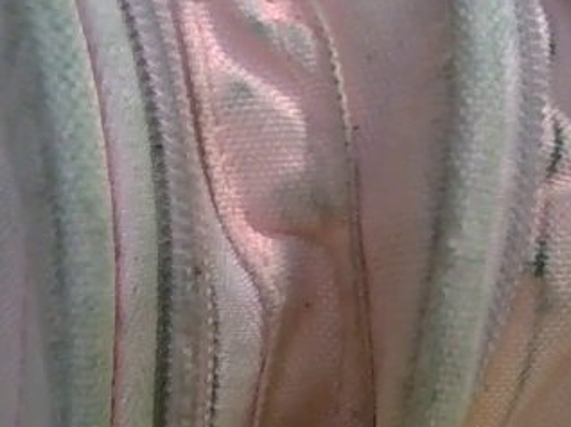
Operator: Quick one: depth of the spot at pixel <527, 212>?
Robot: 2.7in
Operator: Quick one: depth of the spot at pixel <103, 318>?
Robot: 3.0in
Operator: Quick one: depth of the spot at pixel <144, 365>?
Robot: 3.1in
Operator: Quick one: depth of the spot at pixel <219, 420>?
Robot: 3.2in
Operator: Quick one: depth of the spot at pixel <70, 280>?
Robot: 3.0in
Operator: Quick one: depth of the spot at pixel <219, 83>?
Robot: 3.3in
